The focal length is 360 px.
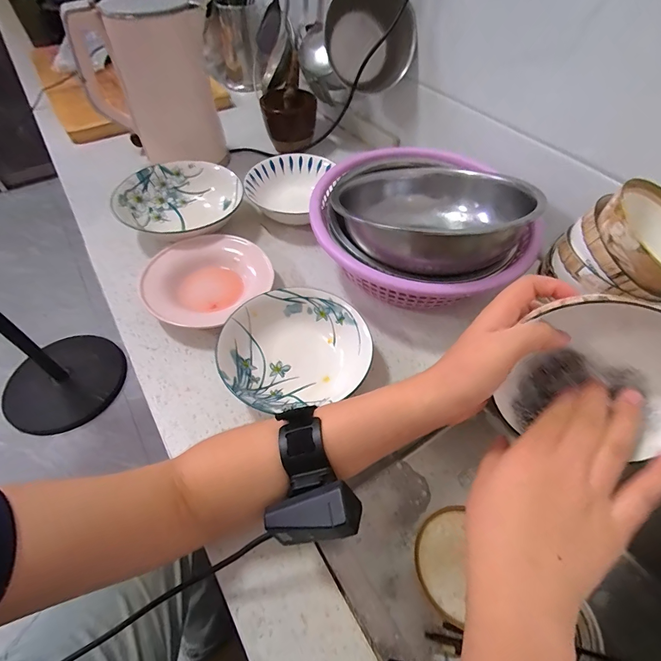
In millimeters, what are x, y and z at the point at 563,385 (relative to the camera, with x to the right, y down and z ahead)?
(187, 44, 285)

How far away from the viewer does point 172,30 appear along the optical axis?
1.833ft

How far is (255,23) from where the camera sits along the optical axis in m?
0.860

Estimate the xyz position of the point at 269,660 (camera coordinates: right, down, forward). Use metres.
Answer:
(-0.049, 0.264, 0.286)

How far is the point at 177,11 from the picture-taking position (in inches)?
20.63

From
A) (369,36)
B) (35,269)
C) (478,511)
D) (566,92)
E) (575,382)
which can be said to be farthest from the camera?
(35,269)

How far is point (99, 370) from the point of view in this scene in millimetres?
1230

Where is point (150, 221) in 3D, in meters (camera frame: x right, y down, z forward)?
(-0.298, -0.181, 0.590)

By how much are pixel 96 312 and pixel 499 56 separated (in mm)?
1568

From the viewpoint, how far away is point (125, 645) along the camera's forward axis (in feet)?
1.436

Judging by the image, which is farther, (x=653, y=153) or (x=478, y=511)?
(x=653, y=153)

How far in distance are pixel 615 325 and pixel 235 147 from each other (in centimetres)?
76.7

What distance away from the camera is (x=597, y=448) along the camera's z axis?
0.242m

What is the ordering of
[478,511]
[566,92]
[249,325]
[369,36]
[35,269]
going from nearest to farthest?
[478,511] → [249,325] → [566,92] → [369,36] → [35,269]

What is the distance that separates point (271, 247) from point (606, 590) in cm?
69.7

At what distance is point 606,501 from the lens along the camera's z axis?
229mm

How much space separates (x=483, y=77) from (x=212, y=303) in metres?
0.538

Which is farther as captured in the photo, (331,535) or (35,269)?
(35,269)

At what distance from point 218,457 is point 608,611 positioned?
56.5 cm

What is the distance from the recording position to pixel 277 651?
28.9 cm

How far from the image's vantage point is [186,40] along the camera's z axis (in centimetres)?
59.7

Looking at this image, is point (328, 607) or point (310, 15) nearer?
point (328, 607)

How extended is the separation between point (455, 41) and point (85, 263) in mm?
1624
